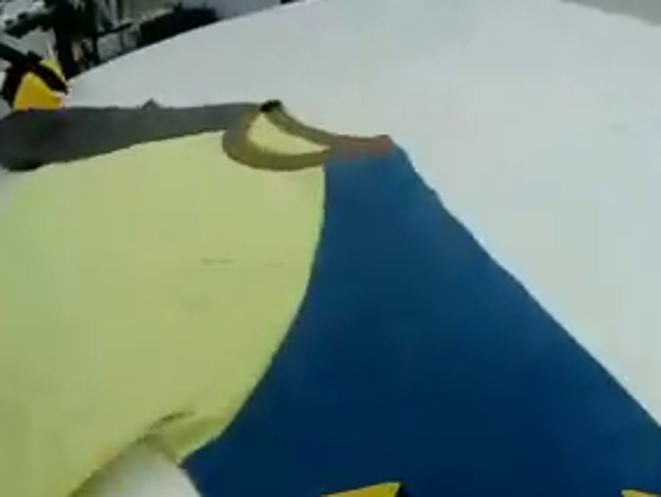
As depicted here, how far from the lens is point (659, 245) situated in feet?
0.664

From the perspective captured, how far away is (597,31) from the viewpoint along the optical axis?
23.38 inches

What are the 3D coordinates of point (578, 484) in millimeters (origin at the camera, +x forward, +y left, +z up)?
(121, -70, -72)

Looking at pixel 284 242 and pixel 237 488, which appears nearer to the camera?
pixel 237 488

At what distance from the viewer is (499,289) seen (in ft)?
0.622

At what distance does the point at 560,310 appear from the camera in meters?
0.180

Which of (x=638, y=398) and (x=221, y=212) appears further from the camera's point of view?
(x=221, y=212)

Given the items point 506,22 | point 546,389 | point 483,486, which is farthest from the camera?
point 506,22

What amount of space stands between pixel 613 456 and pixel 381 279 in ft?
0.374

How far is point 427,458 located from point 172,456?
0.285 ft

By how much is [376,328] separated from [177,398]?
8.0 centimetres

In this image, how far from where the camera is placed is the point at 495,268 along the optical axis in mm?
200

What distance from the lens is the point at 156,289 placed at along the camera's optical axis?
22.4 cm

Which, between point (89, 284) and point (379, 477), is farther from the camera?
point (89, 284)

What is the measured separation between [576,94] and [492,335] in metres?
0.301

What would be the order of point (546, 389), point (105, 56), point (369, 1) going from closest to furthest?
point (546, 389) → point (369, 1) → point (105, 56)

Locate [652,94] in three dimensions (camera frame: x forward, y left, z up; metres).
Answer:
(0.376, -0.293, 0.155)

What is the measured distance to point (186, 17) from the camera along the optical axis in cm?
249.2

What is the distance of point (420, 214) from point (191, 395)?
135 mm

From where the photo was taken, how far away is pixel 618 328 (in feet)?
0.547

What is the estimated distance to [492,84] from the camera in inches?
15.67

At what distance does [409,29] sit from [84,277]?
1.667ft

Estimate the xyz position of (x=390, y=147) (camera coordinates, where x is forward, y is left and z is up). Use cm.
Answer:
(29.3, -3.5, 6.1)
